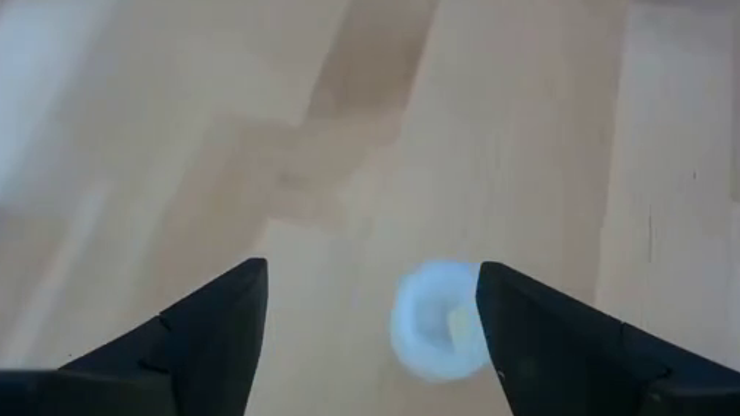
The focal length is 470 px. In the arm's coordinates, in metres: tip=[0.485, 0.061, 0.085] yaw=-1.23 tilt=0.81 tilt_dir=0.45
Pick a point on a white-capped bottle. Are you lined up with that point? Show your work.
White-capped bottle: pixel (438, 318)
Going straight down, the gripper lands at: (383, 348)
Offset right in the image ≈ 0.022 m
Offset up in the image ≈ 0.011 m
Image right, in the arm's axes = (cos(yaw), sin(yaw)) = (cos(-1.23), sin(-1.23)) = (0.334, -0.942)
Image up, in the arm's axes = (-sin(yaw), cos(yaw)) = (0.942, 0.334)
Move = offset right · image right + offset up · image up = 0.022 · (0.334, -0.942) + 0.011 · (0.942, 0.334) = (0.018, -0.017) m
New position = tip + move = (0.485, 0.061) + (0.018, -0.017) = (0.503, 0.044) m
Distance to move = √(0.018² + (-0.017)²) = 0.025 m
Lined up (within 0.02 m)? 0.025 ≥ 0.02, so no
